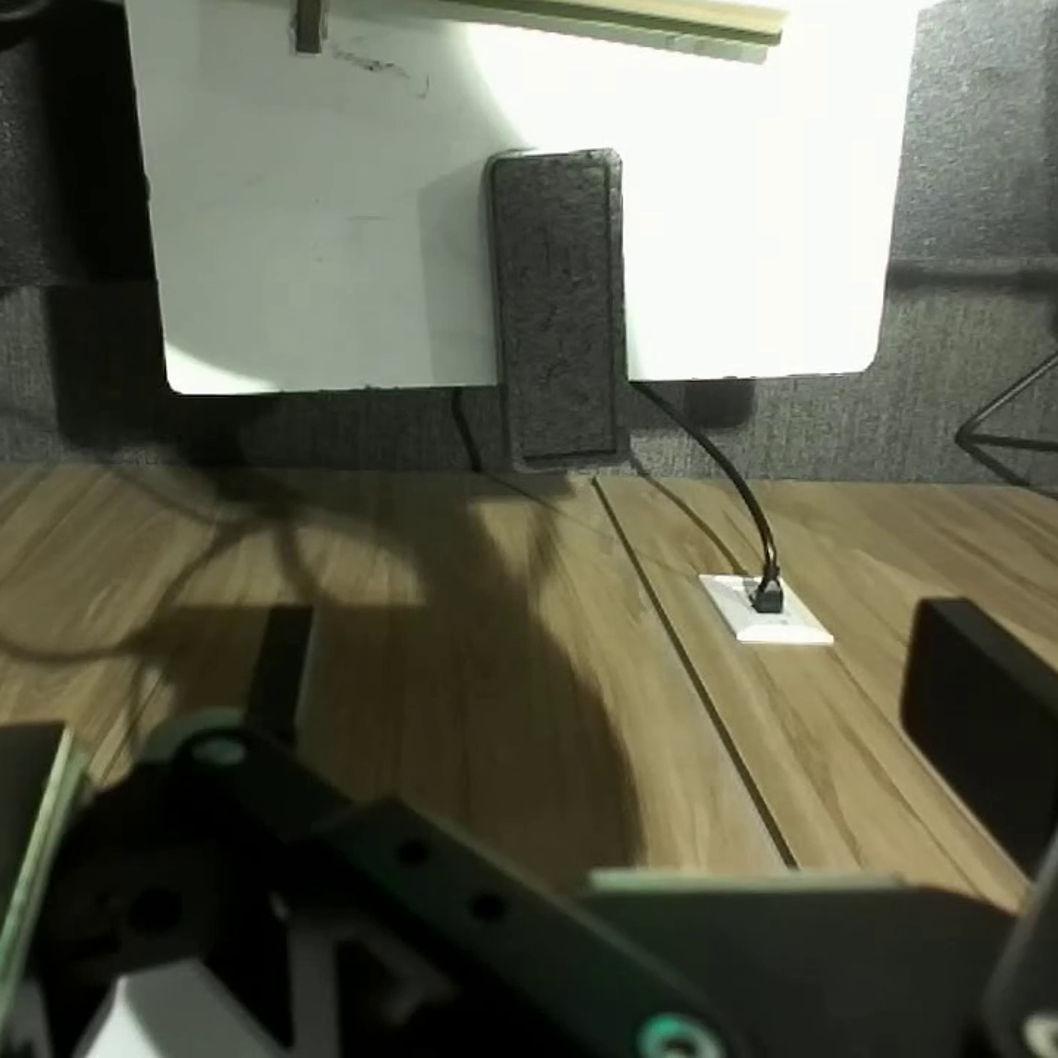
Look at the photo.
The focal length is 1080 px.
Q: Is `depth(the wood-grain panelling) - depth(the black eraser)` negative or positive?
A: positive
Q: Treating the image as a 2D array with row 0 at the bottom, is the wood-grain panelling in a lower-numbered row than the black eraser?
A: yes
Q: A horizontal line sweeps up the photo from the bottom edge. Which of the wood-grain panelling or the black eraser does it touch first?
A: the wood-grain panelling
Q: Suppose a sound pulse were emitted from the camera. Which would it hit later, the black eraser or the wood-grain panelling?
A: the wood-grain panelling
